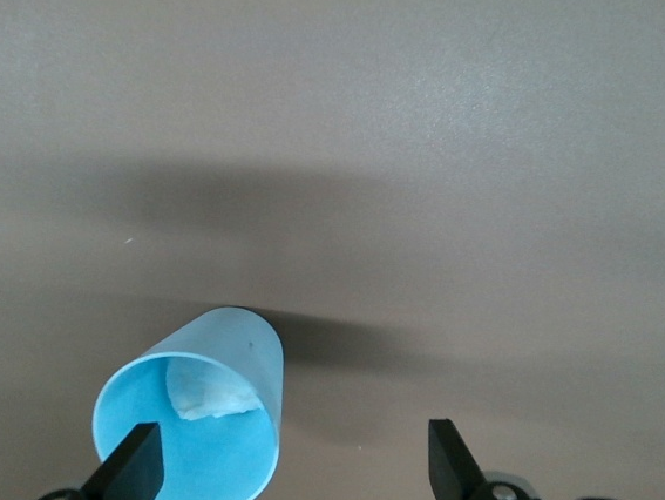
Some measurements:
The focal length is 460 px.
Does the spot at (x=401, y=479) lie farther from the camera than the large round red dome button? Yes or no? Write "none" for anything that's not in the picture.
none

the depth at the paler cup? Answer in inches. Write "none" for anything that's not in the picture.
9.2 in

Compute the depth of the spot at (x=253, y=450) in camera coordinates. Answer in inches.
8.3 in

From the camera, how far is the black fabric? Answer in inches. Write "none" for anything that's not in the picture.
none

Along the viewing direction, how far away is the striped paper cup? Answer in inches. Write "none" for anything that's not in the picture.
none

